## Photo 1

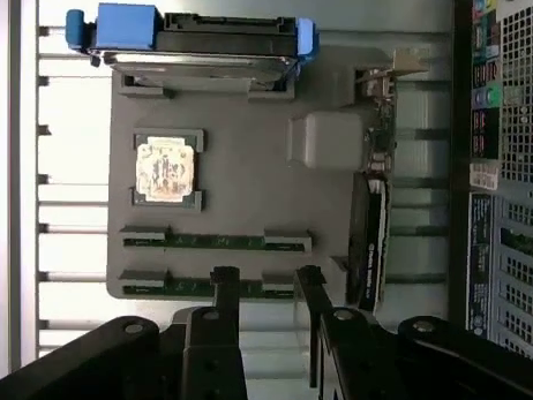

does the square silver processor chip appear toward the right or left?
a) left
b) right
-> a)
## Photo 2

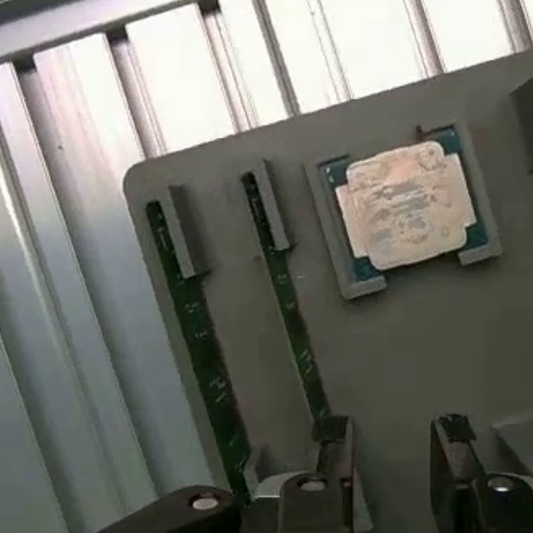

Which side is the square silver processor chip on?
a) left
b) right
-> b)
